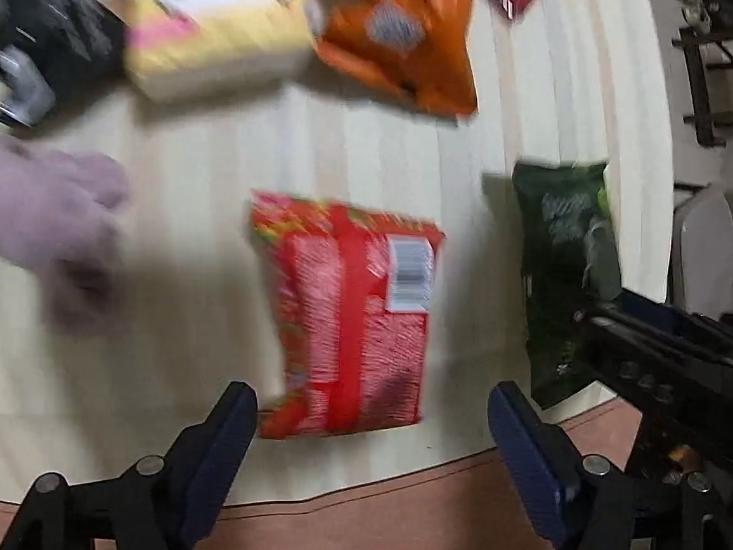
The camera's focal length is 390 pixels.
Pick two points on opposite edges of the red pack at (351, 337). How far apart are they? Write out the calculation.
True span ≈ 10.7 cm
Edges: (346, 204), (355, 431)
Apparent span = √((355 - 346)² + (431 - 204)²) = 227 px
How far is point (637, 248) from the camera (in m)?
0.237
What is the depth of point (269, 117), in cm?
15.7
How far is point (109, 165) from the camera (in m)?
0.141
